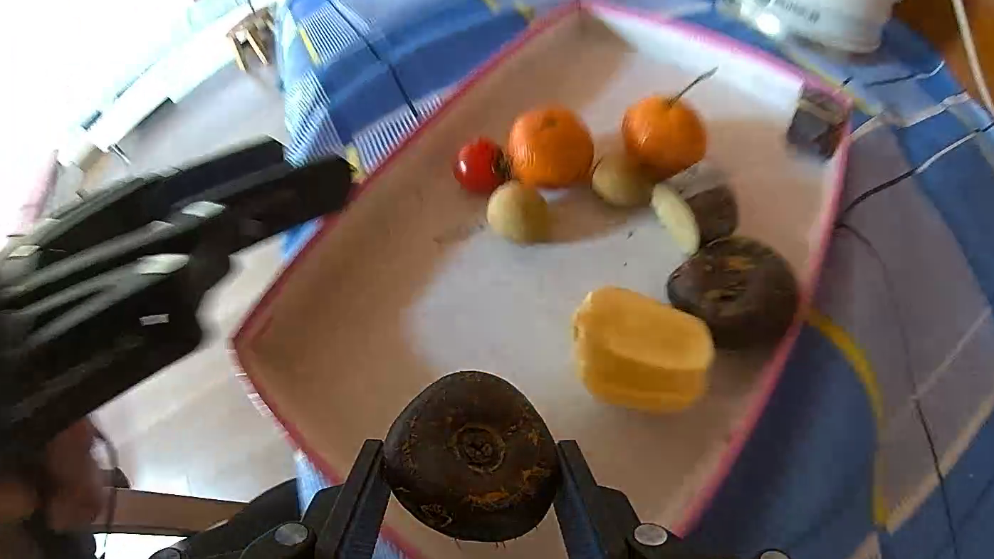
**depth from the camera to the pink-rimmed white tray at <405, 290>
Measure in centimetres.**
Looks like 19.6 cm.

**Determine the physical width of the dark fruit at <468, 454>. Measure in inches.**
Just about 1.7 in.

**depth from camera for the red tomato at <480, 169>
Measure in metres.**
The red tomato at <480, 169> sits about 0.189 m away.

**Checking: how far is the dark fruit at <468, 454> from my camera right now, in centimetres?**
Somewhere near 10.1 cm.

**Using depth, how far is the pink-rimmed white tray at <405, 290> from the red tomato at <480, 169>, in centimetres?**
Roughly 6.5 cm.

